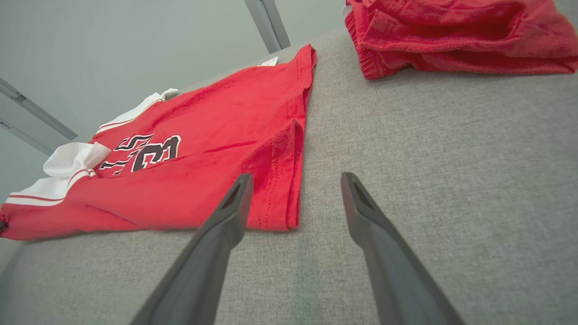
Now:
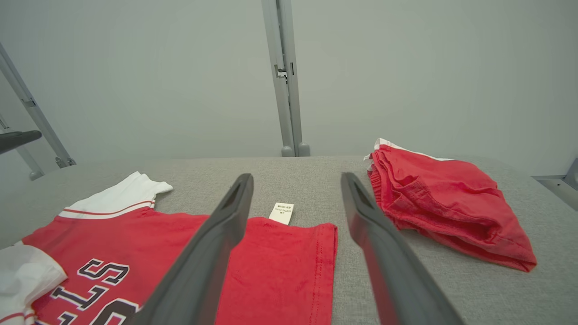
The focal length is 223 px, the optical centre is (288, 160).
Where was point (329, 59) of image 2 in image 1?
out of view
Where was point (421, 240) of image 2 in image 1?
[420, 77]
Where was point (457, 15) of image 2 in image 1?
out of view
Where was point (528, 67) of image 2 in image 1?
out of view
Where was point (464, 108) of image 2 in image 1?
out of view
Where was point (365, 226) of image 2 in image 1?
on the gripper
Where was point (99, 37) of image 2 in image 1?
out of view
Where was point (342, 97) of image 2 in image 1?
out of view
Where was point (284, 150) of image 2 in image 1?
hidden
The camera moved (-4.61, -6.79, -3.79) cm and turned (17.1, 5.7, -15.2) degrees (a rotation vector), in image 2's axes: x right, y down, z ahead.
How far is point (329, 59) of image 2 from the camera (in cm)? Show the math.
Same point in image 1: out of view, so can't triangulate
Depth ≈ 61.1 cm
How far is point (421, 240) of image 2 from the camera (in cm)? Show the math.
Same point in image 1: (420, 77)
Lens distortion: small
Corrected for the turn = (420, 77) rotated by (-17.1, -5.7, 15.2) degrees = (394, 179)
Parallax in y = 179 - 240 = -61 px
Pixels from centre = 179 - 160 = 19 px
Depth = (focal length × move down - pixels from centre × move ahead) / parallax = (223 × (-6.79) - 19 × (-3.79)) / (-61) = (-1514.17 - (-72.01)) / (-61) = -1442.16 / (-61) = 23.6 cm
